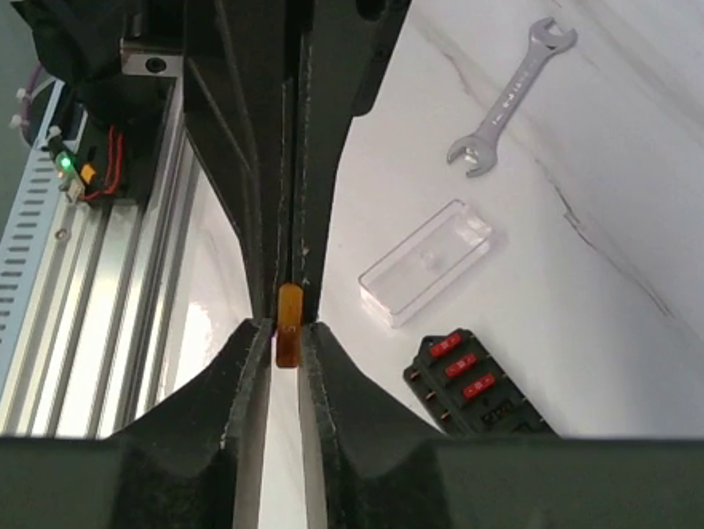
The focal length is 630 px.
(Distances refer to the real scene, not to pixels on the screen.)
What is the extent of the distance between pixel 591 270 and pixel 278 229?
0.33 metres

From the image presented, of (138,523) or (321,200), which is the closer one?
(138,523)

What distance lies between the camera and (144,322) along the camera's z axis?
43.7 cm

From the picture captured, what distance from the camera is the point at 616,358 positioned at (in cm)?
40.2

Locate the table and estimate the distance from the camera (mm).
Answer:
(674, 237), 437 mm

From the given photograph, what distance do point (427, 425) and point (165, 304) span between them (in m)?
0.39

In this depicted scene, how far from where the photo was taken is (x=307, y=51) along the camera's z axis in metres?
0.14

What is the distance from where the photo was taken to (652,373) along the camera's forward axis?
39.6cm

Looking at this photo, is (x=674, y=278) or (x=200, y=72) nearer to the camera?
(x=200, y=72)

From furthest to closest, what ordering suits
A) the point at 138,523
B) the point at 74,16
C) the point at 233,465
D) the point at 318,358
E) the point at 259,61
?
the point at 74,16
the point at 259,61
the point at 318,358
the point at 233,465
the point at 138,523

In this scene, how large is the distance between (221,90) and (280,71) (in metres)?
0.03

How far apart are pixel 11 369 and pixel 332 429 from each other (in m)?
0.42

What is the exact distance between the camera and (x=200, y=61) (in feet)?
0.54

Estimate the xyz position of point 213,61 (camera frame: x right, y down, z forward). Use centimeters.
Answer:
(-3.7, -5.4, 16.5)

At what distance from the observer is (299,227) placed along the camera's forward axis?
14.6 centimetres

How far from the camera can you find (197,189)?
0.49 meters

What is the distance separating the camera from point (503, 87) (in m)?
0.51

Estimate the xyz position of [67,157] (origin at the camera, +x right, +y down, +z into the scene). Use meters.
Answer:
(-0.232, -0.087, 0.491)

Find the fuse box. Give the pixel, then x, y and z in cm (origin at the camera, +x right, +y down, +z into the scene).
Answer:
(476,382), at (7.0, 6.7, 36.3)
